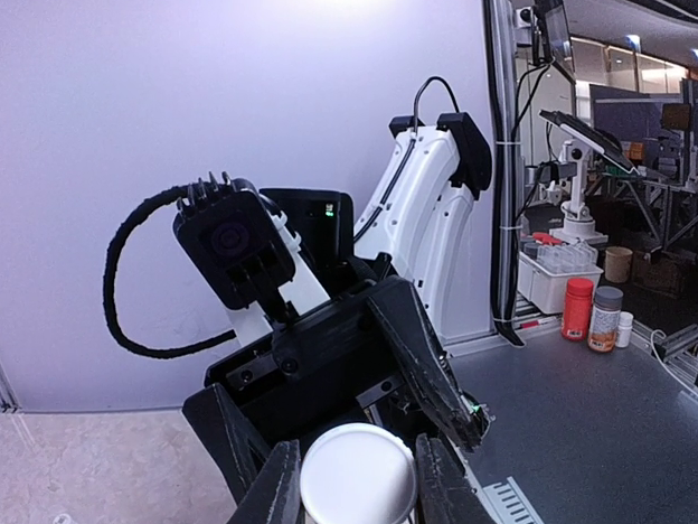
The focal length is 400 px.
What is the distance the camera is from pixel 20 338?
56.3cm

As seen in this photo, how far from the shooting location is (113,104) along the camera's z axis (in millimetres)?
494

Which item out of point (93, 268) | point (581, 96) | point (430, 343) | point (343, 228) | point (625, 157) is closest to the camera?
point (430, 343)

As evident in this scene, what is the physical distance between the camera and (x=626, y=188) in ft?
10.843

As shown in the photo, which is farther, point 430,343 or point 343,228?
point 343,228

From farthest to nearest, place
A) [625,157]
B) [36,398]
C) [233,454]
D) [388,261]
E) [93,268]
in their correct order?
1. [36,398]
2. [93,268]
3. [625,157]
4. [388,261]
5. [233,454]

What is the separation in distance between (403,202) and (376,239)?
45 millimetres

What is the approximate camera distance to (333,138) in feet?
1.881

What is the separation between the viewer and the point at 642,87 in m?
3.412

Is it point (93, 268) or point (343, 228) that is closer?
point (343, 228)

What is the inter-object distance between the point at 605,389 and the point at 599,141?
15.02 inches

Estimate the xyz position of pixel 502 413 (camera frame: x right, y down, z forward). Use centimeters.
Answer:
(21.5, 21.2, 49.8)

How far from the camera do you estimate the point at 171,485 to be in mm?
412

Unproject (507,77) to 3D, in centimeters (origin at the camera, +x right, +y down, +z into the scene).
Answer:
(26.0, -30.3, 56.7)

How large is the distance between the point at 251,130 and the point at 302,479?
0.542 meters

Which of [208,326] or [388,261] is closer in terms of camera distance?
[388,261]

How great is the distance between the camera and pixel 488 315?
0.710 metres

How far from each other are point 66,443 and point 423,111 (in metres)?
0.773

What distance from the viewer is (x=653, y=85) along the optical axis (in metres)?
3.405

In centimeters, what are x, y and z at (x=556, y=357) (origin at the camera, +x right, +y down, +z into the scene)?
(35.7, 16.5, 60.4)

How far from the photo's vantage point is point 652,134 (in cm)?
276.6

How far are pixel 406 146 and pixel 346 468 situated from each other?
1.192ft

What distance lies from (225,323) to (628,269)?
9.997 feet
